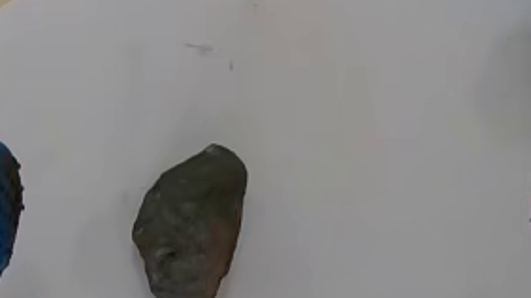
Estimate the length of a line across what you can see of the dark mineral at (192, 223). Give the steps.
Real size ≈ 1.8 cm
Endpoints: (140, 209), (238, 236)
Size in pixels = √((238 − 140)² + (236 − 209)²) = 102 px
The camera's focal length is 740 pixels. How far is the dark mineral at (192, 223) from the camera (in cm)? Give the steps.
Distance from the camera = focal length × real size ÷ size in pixels = 740 × 1.8 ÷ 102 = 13.1 cm
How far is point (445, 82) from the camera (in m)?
0.162
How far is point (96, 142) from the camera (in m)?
0.149
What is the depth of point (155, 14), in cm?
15.7
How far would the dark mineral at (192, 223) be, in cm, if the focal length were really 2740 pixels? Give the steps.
Distance from the camera = focal length × real size ÷ size in pixels = 2740 × 1.8 ÷ 102 = 48.4 cm
